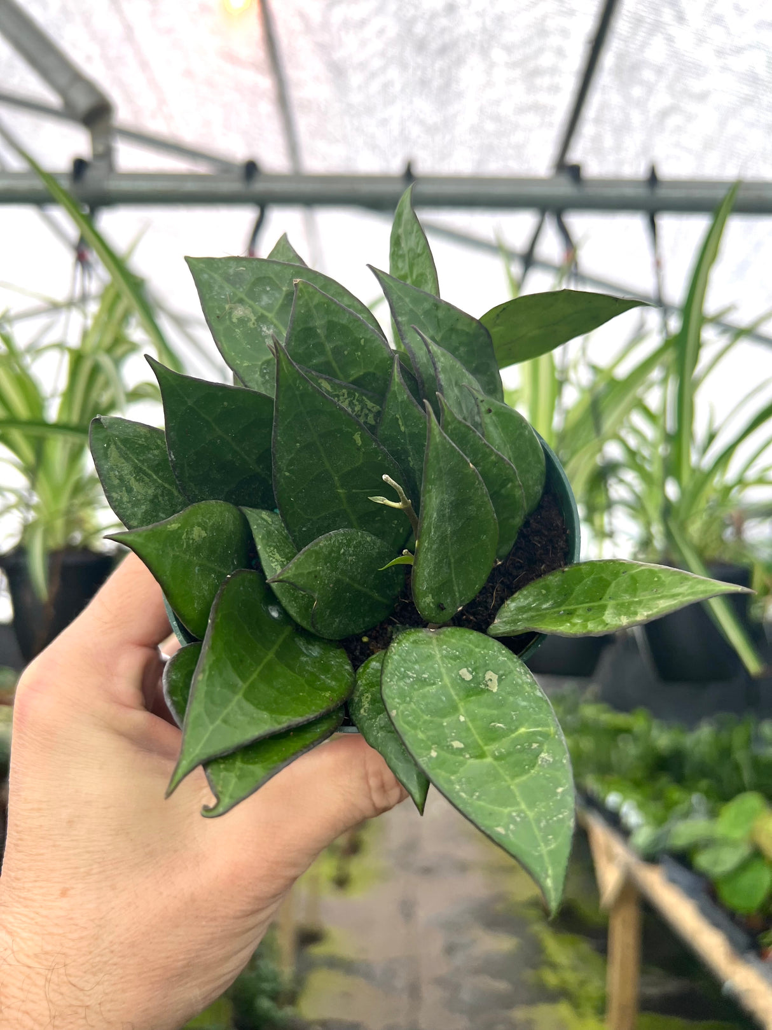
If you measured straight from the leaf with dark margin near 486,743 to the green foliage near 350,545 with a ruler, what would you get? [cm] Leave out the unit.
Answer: 6
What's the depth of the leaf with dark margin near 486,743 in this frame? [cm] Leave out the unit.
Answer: 21
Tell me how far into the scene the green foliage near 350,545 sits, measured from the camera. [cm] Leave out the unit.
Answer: 23
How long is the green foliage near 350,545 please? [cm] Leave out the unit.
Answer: 17
